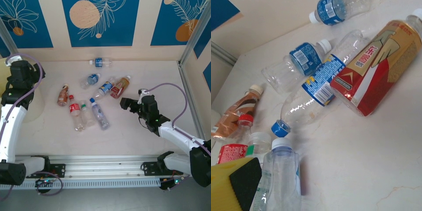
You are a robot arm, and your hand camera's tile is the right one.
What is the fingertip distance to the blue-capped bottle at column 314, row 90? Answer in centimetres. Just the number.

20.4

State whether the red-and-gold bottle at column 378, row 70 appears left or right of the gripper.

right

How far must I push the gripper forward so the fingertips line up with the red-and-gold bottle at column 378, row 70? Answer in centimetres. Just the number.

15.7

